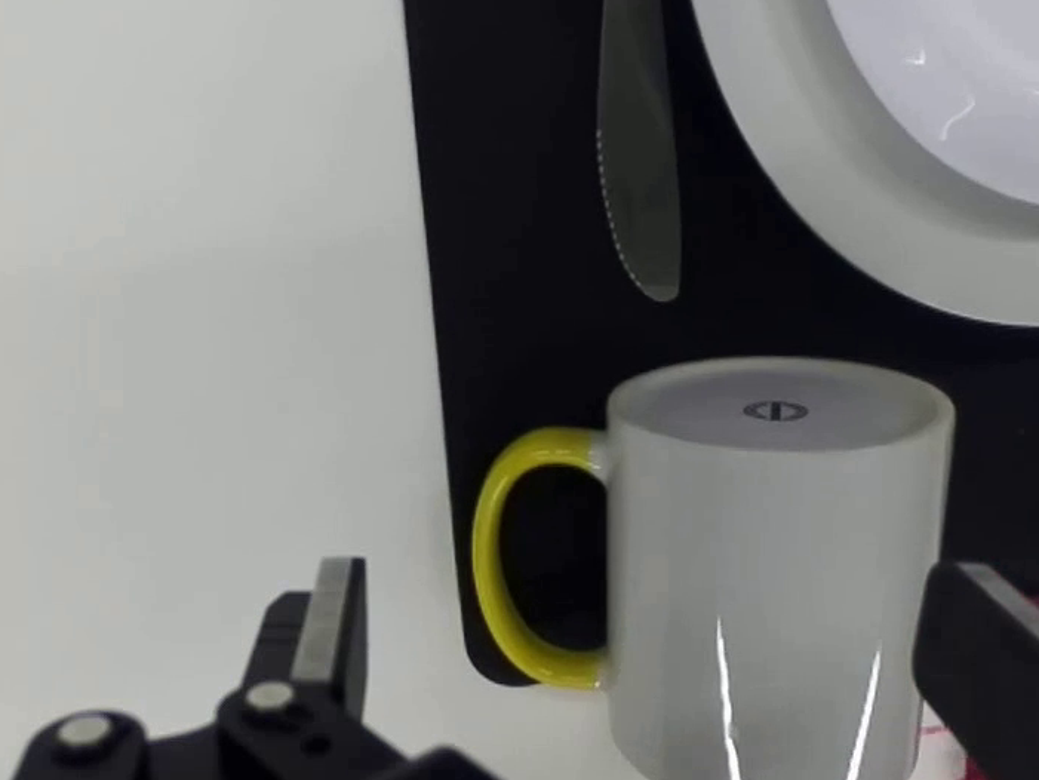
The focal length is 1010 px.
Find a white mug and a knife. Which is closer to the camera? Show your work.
White mug: pixel (768, 460), depth ≈ 22.3 cm
Knife: pixel (636, 151), depth ≈ 26.7 cm
Comparison: 22.3 < 26.7
Answer: white mug
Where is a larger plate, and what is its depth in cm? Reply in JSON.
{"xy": [1011, 263], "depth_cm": 27.2}
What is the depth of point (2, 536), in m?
0.271
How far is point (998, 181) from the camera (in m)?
0.254
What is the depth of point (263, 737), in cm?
10.8
